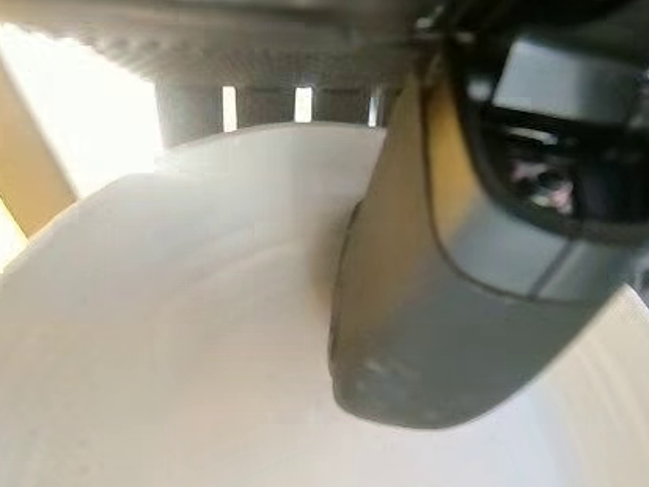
What's the camera depth reading for point (425, 465) in millimeters? Leave out the unit.
125

Please compute the straight-line distance between point (376, 418) and point (425, 465). (in millimeters) Leave out the unit.
32

What's the distance from my viewpoint to point (376, 418) in millimeters? Leave out the unit.
105

Along the viewing direction, how far away is point (641, 82) in millimeters? Leave out the unit.
62

the depth at point (346, 143) in millimeters? Leave out the unit.
96

Work out how far point (230, 285) is from the camera's viewpoint. (in millimeters) Leave out the unit.
119

How much distance separates the camera from point (285, 333) in millimeters? Leave out the unit.
122

Please verify whether the lens is less than 200 millimetres from point (98, 387).
yes

